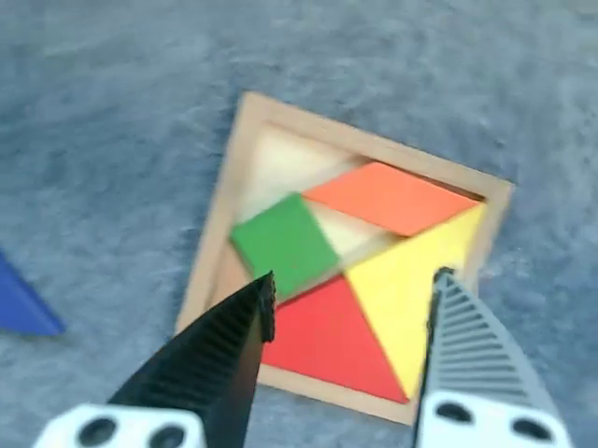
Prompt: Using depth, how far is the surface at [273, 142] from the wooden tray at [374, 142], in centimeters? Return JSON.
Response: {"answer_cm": 4.3}

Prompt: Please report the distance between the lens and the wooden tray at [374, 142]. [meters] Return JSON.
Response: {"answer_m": 0.179}

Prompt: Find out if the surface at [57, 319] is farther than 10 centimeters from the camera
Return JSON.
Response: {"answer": true}

